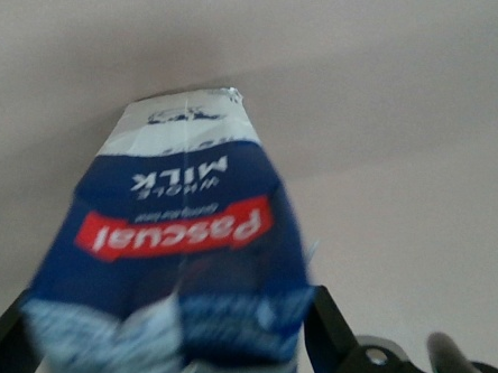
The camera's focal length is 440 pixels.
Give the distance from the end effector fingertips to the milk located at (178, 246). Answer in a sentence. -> From the fingertips, the distance to the milk located at (178, 246) comes to 6.1 cm.
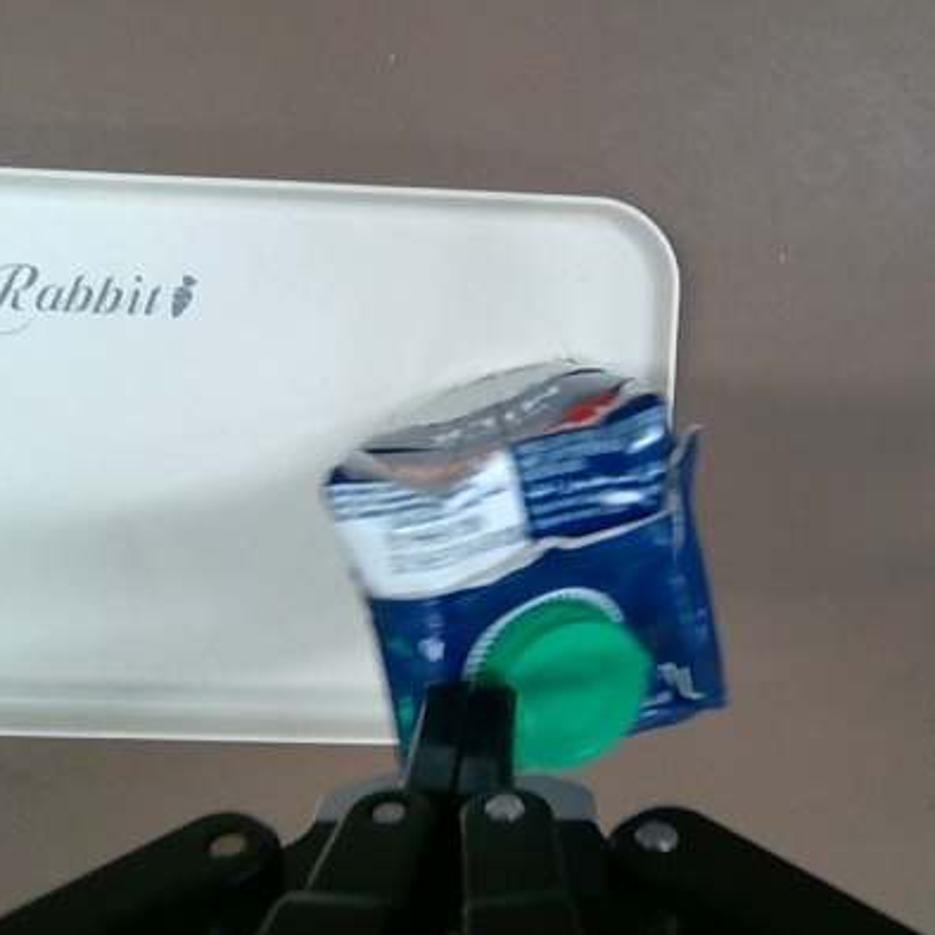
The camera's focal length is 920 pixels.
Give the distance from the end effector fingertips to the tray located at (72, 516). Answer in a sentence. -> From the fingertips, the distance to the tray located at (72, 516) comes to 25.7 cm.
